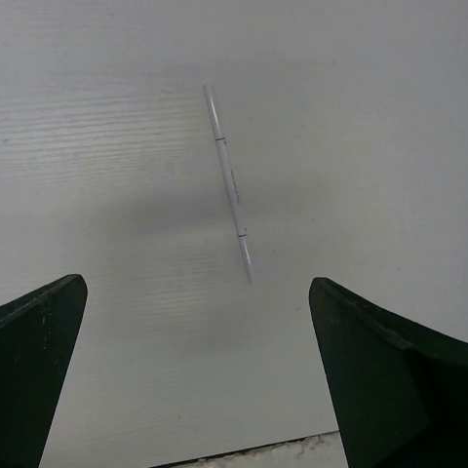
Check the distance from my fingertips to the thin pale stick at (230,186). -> About 14.9 cm
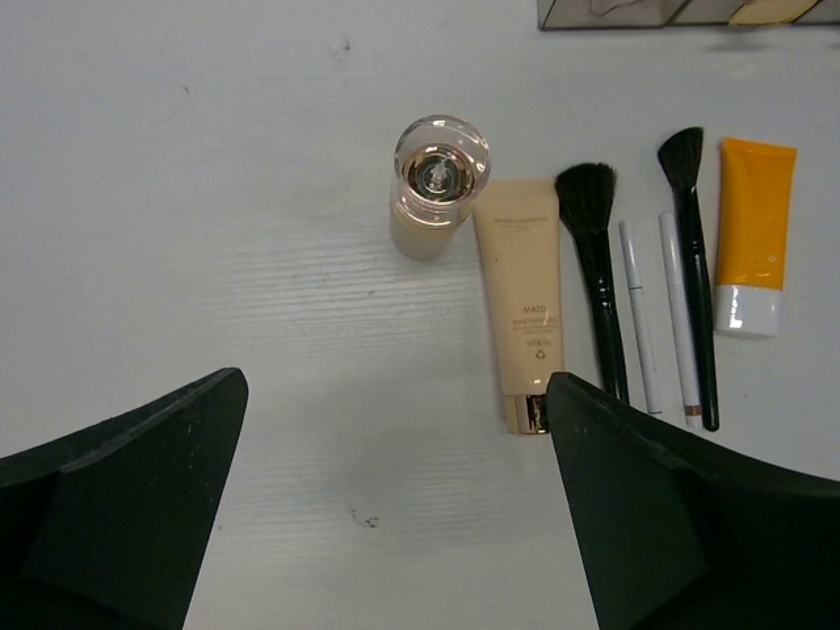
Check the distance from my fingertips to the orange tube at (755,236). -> About 25.3 cm
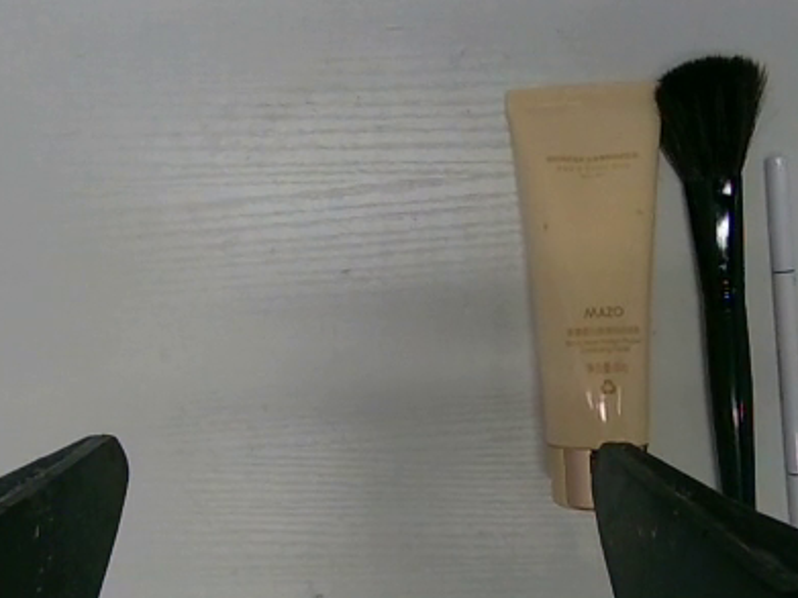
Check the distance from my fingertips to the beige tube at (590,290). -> About 13.9 cm
